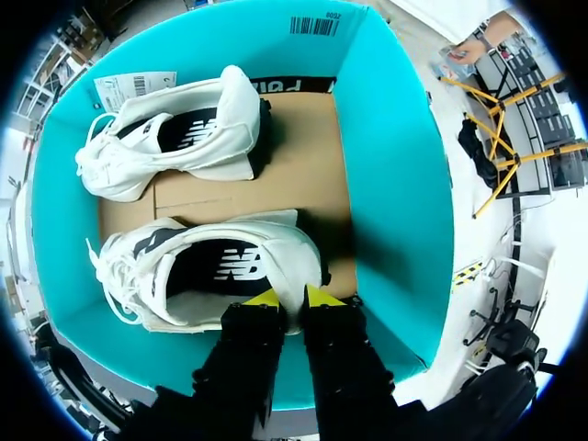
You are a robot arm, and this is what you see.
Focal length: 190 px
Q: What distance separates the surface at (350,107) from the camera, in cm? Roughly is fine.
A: 18 cm.
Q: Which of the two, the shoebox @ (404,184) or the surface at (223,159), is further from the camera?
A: The surface at (223,159).
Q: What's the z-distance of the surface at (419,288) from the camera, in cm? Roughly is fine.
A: 10 cm.
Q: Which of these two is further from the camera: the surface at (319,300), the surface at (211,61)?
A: The surface at (211,61).
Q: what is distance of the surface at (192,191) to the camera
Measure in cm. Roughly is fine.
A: 22 cm.
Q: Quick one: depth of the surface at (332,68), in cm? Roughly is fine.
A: 17 cm.
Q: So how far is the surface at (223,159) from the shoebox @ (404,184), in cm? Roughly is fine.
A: 15 cm.
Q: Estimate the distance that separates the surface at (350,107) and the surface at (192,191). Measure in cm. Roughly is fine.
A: 21 cm.
